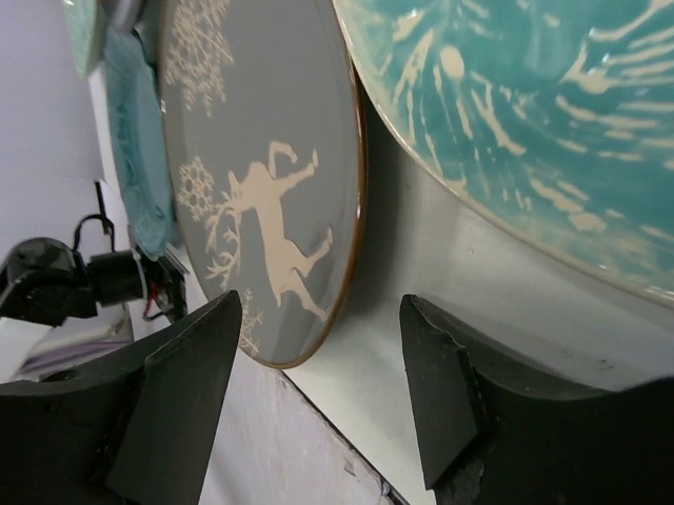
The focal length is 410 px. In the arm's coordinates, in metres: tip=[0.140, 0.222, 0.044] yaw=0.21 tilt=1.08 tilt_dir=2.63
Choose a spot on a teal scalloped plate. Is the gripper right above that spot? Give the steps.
Teal scalloped plate: pixel (532, 104)
Going straight down, the gripper lands at: (333, 301)
Gap right in the picture ≈ 0.067 m
Gap up in the picture ≈ 0.064 m
Picture right, in the arm's axes = (cos(yaw), sin(yaw)) = (cos(0.21), sin(0.21)) = (0.978, 0.208)
Picture up, in the arm's axes = (-sin(yaw), cos(yaw)) = (-0.208, 0.978)
Move = gap right · picture right + gap up · picture up = 0.067 · (0.978, 0.208) + 0.064 · (-0.208, 0.978) = (0.052, 0.077) m
Goal = tip + move = (0.140, 0.222) + (0.052, 0.077) = (0.192, 0.299) m
Length of the move = √(0.052² + 0.077²) = 0.093 m
Lined up (within 0.02 m)? 0.093 ≥ 0.02, so no
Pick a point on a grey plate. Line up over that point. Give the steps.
Grey plate: pixel (265, 146)
Going straight down, the gripper lands at: (333, 301)
Gap right in the picture ≈ -0.077 m
Gap up in the picture ≈ 0.055 m
Picture right, in the arm's axes = (cos(yaw), sin(yaw)) = (cos(0.21), sin(0.21)) = (0.978, 0.208)
Picture up, in the arm's axes = (-sin(yaw), cos(yaw)) = (-0.208, 0.978)
Move = gap right · picture right + gap up · picture up = -0.077 · (0.978, 0.208) + 0.055 · (-0.208, 0.978) = (-0.087, 0.038) m
Goal = tip + move = (0.140, 0.222) + (-0.087, 0.038) = (0.053, 0.260) m
Length of the move = √((-0.087)² + 0.038²) = 0.095 m
Lined up before moving (within 0.02 m)? 0.095 ≥ 0.02, so no
